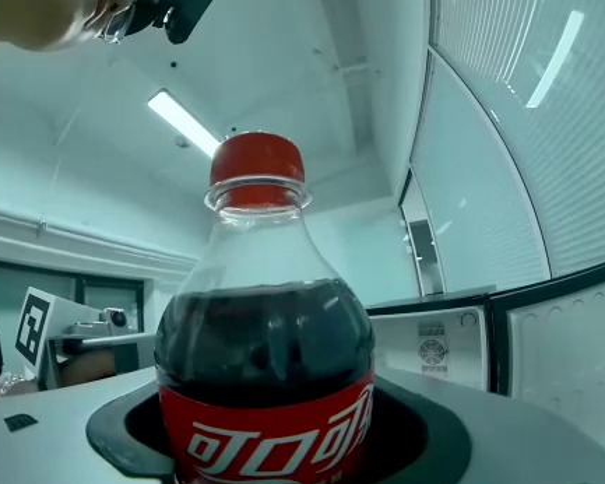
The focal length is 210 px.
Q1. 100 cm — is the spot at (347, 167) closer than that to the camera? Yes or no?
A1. No

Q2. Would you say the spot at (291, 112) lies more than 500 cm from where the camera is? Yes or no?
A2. No

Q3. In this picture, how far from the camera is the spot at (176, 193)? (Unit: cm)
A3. The spot at (176, 193) sits about 290.1 cm away.

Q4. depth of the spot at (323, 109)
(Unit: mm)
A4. Its depth is about 2405 mm.

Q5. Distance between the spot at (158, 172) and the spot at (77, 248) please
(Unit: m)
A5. Somewhere around 1.551 m.

